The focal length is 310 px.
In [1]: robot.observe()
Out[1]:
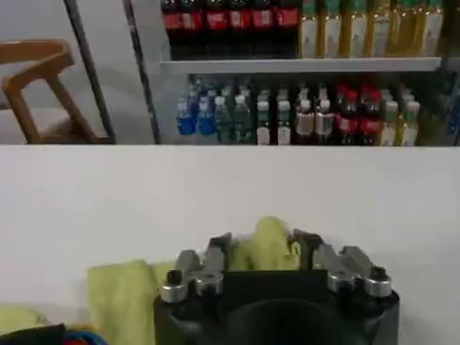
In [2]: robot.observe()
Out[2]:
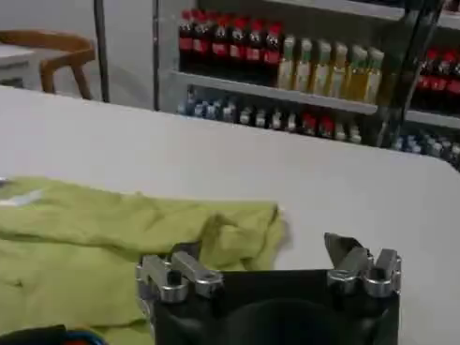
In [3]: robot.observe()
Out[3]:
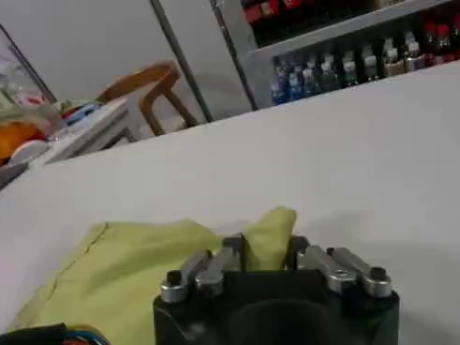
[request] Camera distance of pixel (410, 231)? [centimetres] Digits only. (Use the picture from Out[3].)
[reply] 20.8
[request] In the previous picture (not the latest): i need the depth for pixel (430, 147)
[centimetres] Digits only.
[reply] 128.4
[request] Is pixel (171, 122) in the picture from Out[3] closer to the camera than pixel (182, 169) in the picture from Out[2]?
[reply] no
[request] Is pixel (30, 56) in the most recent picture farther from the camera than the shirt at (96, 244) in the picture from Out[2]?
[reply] yes
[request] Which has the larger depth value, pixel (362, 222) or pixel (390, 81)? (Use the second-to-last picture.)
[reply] pixel (390, 81)
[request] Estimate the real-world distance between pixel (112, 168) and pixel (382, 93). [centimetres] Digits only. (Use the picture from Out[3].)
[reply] 45.6
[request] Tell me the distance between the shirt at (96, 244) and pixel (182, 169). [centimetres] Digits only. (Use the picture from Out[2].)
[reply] 17.7
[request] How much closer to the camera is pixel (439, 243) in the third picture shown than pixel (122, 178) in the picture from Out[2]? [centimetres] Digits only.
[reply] 23.3
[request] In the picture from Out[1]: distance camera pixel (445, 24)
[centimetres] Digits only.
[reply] 85.8
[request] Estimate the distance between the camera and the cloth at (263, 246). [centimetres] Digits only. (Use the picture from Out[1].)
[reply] 22.4
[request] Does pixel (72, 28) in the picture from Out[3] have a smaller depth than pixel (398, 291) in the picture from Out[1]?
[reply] no
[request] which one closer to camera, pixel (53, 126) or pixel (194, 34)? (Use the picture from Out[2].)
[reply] pixel (53, 126)
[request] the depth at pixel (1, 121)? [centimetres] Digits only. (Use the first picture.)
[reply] 151.9
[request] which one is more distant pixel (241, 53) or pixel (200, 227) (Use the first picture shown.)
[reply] pixel (241, 53)
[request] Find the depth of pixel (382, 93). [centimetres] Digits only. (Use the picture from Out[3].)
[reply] 37.9
